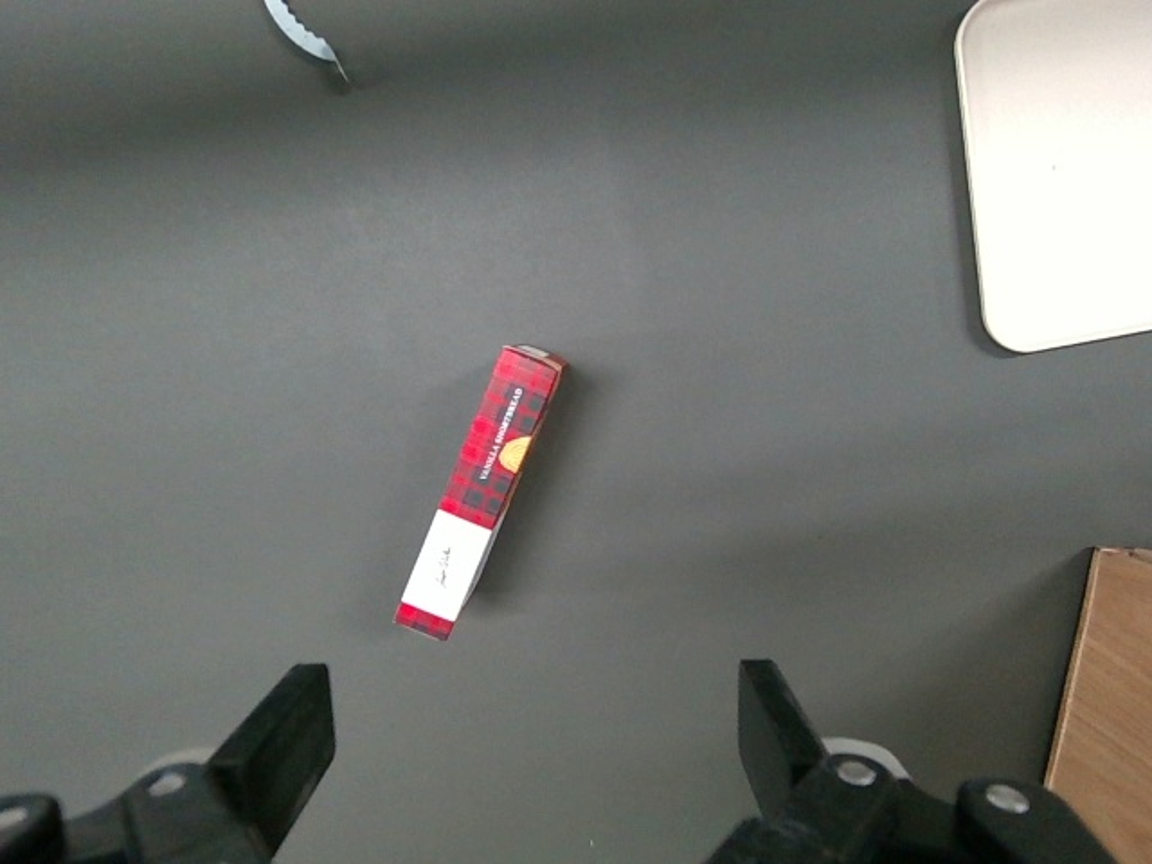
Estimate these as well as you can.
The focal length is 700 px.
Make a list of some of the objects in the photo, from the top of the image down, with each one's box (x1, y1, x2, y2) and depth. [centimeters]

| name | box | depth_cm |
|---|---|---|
| white tray | [956, 0, 1152, 351] | 52.1 |
| red plaid box | [396, 346, 567, 641] | 48.5 |

